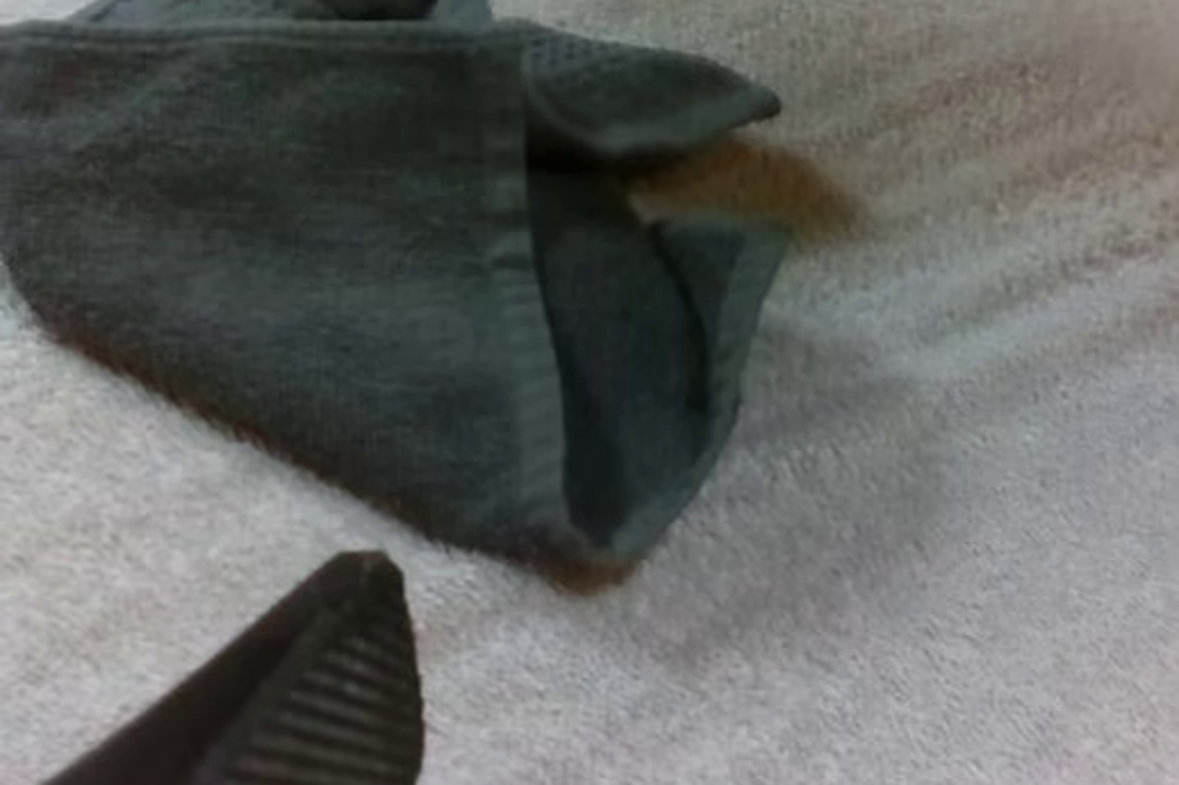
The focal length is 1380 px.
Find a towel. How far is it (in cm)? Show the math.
Pixel: (310, 194)
Endpoints: (52, 22), (737, 384)
Apparent size = √((737 - 52)² + (384 - 22)²) = 775 px
Physical size ≈ 20.0 cm
Depth = focal length × physical size / apparent size = 1380 × 20.0 / 775 = 35.6 cm
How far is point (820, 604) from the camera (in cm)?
35.6
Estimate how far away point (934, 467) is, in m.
0.392
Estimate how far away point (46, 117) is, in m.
0.358
